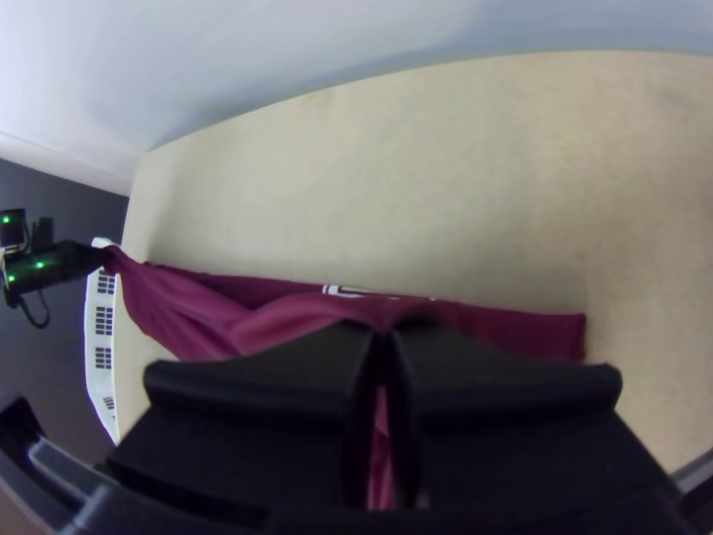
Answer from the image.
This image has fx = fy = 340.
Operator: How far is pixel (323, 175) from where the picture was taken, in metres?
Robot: 0.287 m
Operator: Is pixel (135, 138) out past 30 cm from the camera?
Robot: yep
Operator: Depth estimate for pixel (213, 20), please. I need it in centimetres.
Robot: 24.6 cm
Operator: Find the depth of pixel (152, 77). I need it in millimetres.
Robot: 346 mm
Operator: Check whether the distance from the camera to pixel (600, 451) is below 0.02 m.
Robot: nope
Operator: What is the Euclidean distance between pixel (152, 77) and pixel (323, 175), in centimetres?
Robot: 30.9 cm
